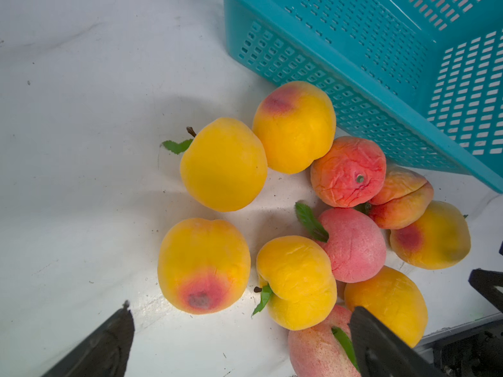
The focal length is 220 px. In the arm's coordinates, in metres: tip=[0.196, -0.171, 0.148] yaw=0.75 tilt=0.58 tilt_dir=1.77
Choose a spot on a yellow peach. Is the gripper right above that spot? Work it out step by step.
Yellow peach: at (203, 263)
Spot straight below the gripper: (205, 270)
Error right in the picture: about -0.001 m
Error up in the picture: about 0.005 m
Picture right, in the arm's axes = (cos(yaw), sin(yaw)) = (cos(0.75), sin(0.75)) = (0.732, 0.682)
Picture up, in the arm's axes = (-sin(yaw), cos(yaw)) = (-0.682, 0.732)
Move = error right * picture right + error up * picture up = -0.001 * (0.732, 0.682) + 0.005 * (-0.682, 0.732) = (-0.004, 0.003) m
Goal = tip + move = (0.196, -0.171) + (-0.004, 0.003) = (0.192, -0.168) m
Length of the move = sqrt((-0.004)^2 + 0.003^2) = 0.005 m
Lined up (within 0.02 m)? 0.005 < 0.02, so yes
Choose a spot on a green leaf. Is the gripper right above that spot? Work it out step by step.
Green leaf: at (315, 228)
Spot straight below the gripper: (205, 270)
Error right in the picture: about 0.131 m
Error up in the picture: about 0.016 m
Picture right, in the arm's axes = (cos(yaw), sin(yaw)) = (cos(0.75), sin(0.75)) = (0.732, 0.682)
Picture up, in the arm's axes = (-sin(yaw), cos(yaw)) = (-0.682, 0.732)
Move = error right * picture right + error up * picture up = 0.131 * (0.732, 0.682) + 0.016 * (-0.682, 0.732) = (0.085, 0.101) m
Goal = tip + move = (0.196, -0.171) + (0.085, 0.101) = (0.281, -0.070) m
Length of the move = sqrt(0.085^2 + 0.101^2) = 0.132 m
Lined up (within 0.02 m)? 0.132 >= 0.02, so no
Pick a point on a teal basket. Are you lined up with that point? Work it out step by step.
Teal basket: at (422, 73)
Spot straight below the gripper: (205, 270)
Error right in the picture: about 0.326 m
Error up in the picture: about 0.214 m
Picture right, in the arm's axes = (cos(yaw), sin(yaw)) = (cos(0.75), sin(0.75)) = (0.732, 0.682)
Picture up, in the arm's axes = (-sin(yaw), cos(yaw)) = (-0.682, 0.732)
Move = error right * picture right + error up * picture up = 0.326 * (0.732, 0.682) + 0.214 * (-0.682, 0.732) = (0.093, 0.379) m
Goal = tip + move = (0.196, -0.171) + (0.093, 0.379) = (0.289, 0.208) m
Length of the move = sqrt(0.093^2 + 0.379^2) = 0.390 m
Lined up (within 0.02 m)? 0.390 >= 0.02, so no
